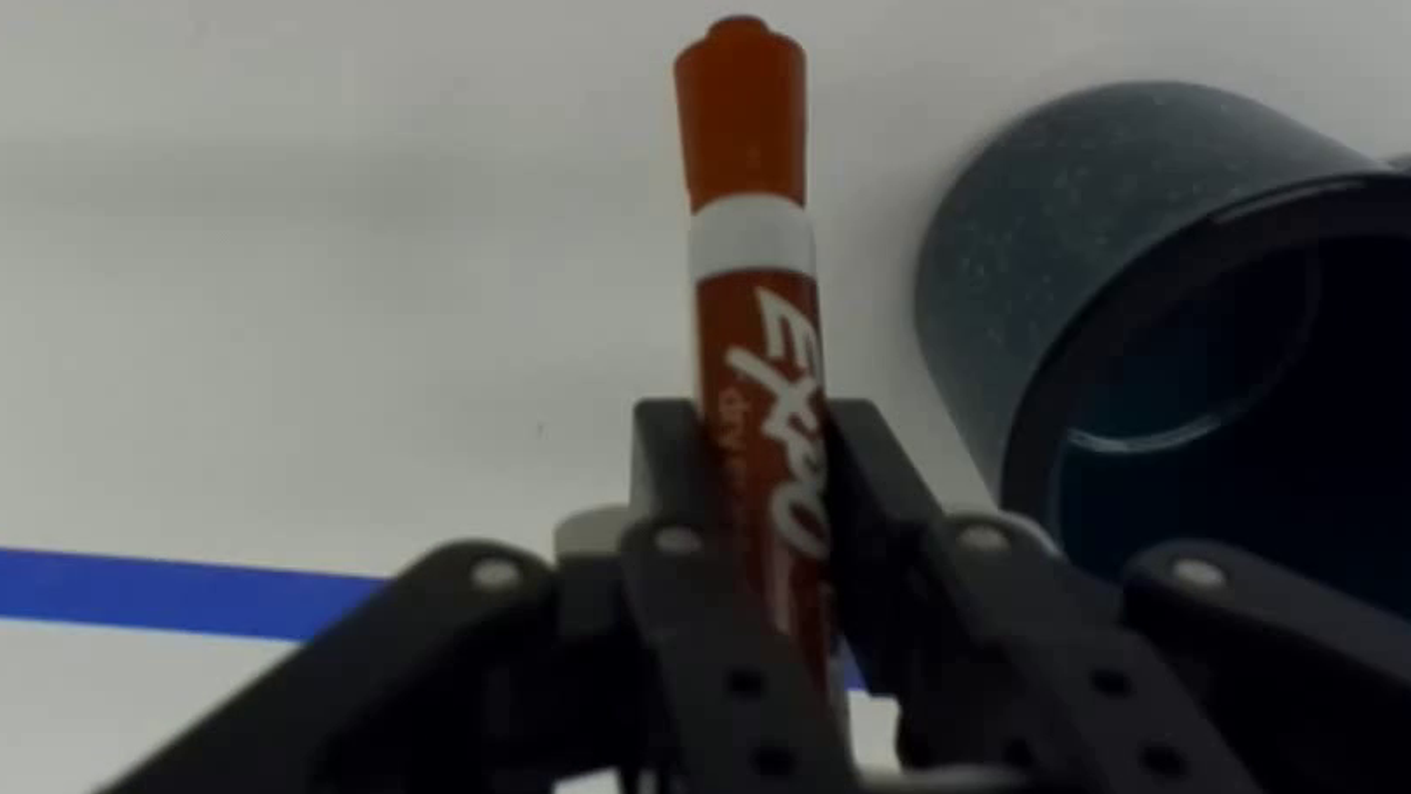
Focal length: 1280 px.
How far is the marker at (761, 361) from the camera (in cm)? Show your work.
Physical size ~ 1.6 cm
Opposite edges: (696, 366), (820, 358)
Size in pixels = sqrt((820 - 696)**2 + (366 - 358)**2) = 124 px
Depth = focal length * physical size / size in pixels = 1280 * 1.6 / 124 = 16.5 cm
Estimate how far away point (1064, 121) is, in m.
0.28
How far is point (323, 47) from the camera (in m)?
0.29
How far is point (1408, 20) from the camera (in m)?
0.28
